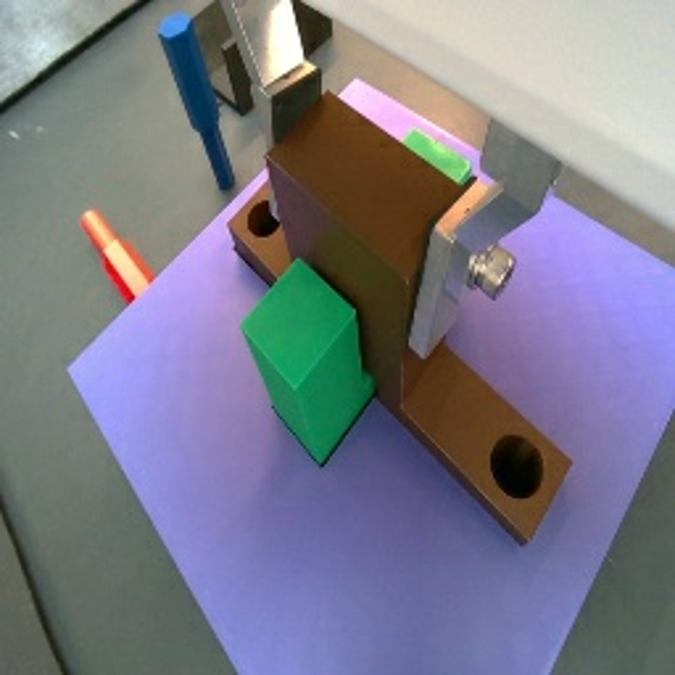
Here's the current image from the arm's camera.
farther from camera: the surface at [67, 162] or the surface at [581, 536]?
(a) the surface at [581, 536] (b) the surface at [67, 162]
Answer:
b
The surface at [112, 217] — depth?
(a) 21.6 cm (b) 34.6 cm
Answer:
b
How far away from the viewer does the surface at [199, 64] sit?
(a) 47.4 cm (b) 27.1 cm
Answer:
b
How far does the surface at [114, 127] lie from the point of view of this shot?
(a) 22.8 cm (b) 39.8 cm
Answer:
b
